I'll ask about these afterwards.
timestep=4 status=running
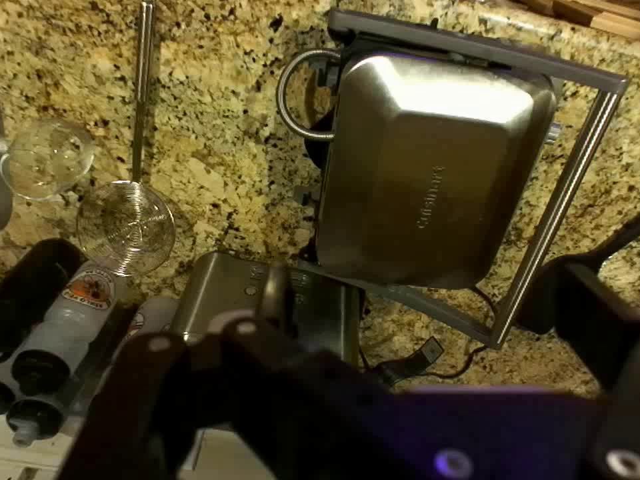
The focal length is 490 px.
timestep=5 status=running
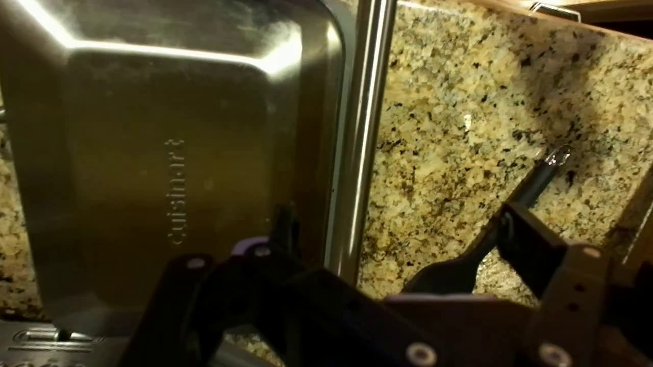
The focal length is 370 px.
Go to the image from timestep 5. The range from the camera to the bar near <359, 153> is twenty-one centimetres.
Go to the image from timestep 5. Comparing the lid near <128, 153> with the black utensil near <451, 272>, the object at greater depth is the black utensil.
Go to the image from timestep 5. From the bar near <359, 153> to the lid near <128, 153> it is fifteen centimetres.
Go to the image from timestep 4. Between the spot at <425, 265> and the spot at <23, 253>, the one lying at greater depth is the spot at <23, 253>.
